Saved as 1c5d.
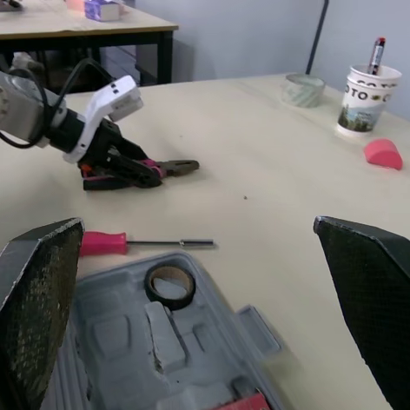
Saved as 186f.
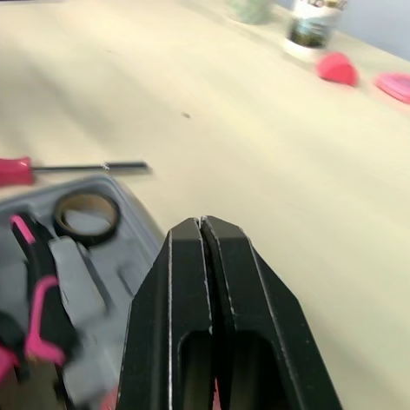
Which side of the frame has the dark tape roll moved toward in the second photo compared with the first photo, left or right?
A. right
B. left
B.
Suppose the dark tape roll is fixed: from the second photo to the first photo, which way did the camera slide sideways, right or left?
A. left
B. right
A.
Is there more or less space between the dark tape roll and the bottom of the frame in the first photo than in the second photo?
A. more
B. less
B.
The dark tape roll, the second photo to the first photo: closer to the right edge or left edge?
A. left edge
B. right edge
B.
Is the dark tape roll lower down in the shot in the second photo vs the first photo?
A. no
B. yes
A.
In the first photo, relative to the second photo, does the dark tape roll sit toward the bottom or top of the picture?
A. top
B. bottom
B.
